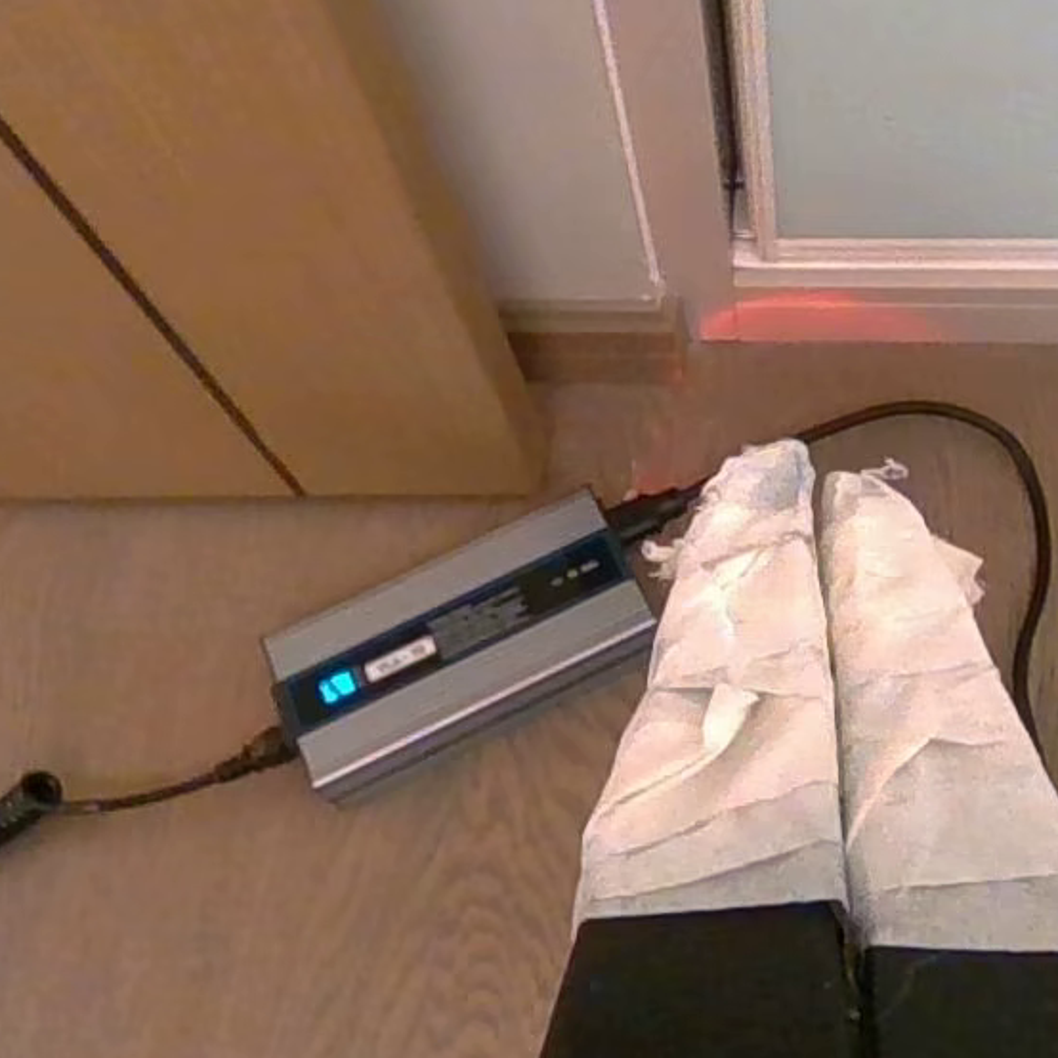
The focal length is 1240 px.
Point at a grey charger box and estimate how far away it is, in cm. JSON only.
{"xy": [457, 648], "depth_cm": 75.0}
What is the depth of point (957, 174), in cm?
74.9
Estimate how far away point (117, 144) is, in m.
0.53
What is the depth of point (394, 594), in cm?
76.8
